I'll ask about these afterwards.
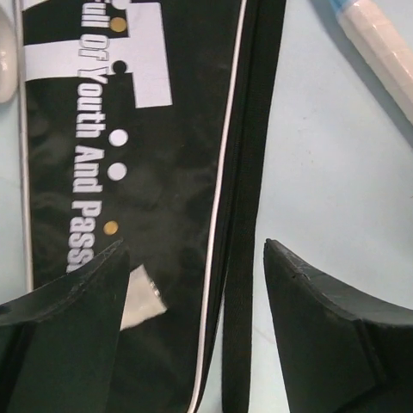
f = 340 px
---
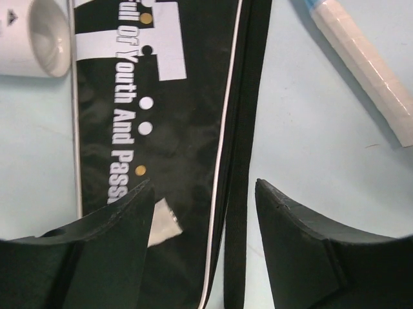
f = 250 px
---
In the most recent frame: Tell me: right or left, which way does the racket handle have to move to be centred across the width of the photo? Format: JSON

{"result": "left"}

